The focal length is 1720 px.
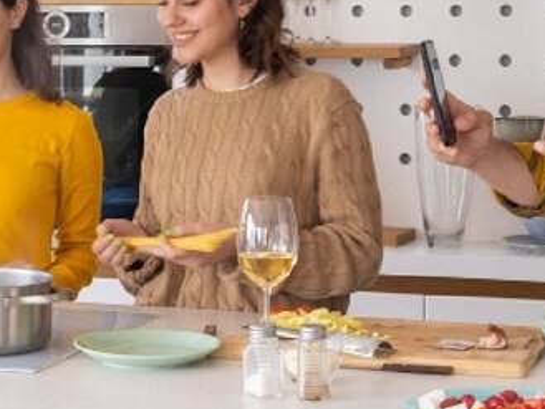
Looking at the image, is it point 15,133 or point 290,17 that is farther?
point 290,17

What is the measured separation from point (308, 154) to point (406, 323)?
0.56 meters

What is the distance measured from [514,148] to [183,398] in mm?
1047

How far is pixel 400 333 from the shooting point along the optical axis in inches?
98.4

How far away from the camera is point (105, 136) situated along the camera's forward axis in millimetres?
4894

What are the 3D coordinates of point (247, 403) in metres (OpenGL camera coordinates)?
(-0.03, -0.25, -2.14)

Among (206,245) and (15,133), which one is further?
(15,133)

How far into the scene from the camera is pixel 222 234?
2540 mm

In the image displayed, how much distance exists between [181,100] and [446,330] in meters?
0.87

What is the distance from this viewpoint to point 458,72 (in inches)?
192

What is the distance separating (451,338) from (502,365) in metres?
0.19

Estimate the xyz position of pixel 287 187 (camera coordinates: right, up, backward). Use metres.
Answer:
(0.03, 0.03, -3.06)

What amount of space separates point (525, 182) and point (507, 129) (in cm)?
149

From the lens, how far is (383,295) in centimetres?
443

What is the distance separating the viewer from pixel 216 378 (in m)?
2.29

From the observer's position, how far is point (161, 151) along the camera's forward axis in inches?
125

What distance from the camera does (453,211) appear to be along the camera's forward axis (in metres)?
4.60

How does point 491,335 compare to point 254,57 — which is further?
point 254,57

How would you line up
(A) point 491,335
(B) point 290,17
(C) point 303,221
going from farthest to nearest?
(B) point 290,17, (C) point 303,221, (A) point 491,335

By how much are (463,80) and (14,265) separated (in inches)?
96.2

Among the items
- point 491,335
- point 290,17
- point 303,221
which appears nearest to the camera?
point 491,335

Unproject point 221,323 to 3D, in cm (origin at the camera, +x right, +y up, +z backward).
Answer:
(-8, -18, -266)

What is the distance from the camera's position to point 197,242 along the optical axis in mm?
2540
